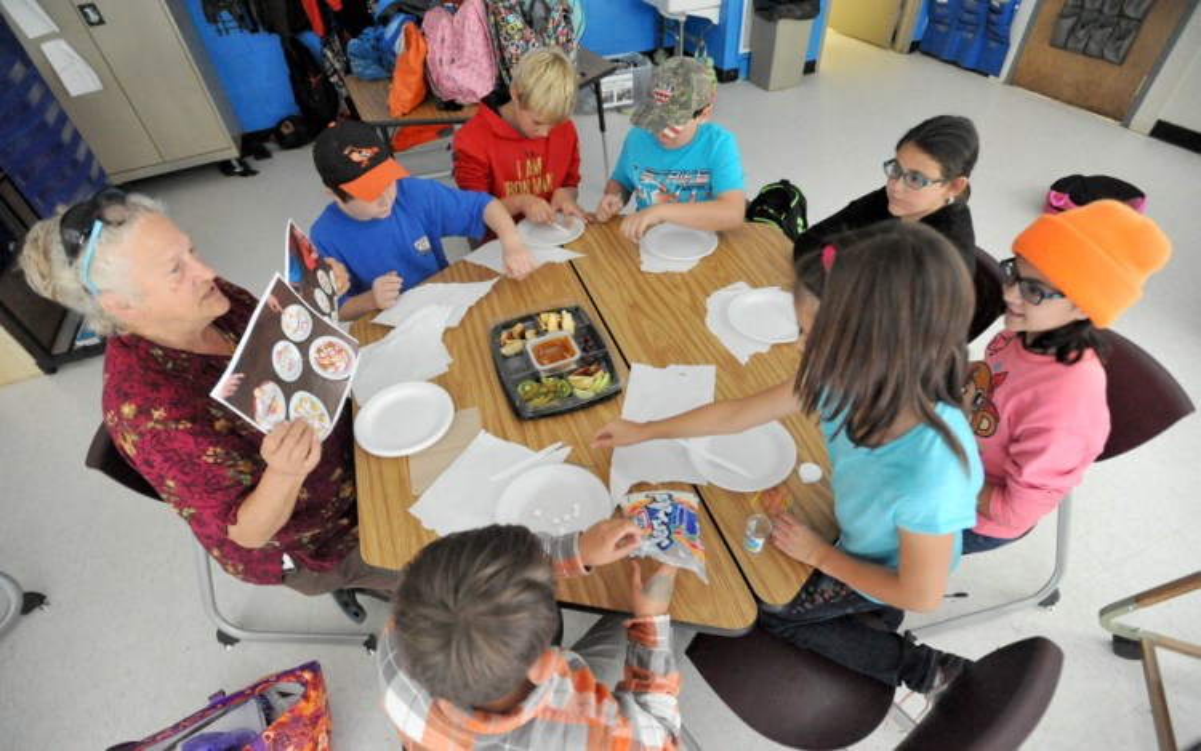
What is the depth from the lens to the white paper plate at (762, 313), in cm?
163.4
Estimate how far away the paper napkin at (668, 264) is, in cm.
186.1
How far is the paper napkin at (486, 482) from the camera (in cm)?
127.1
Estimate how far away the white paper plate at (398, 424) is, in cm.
143.0
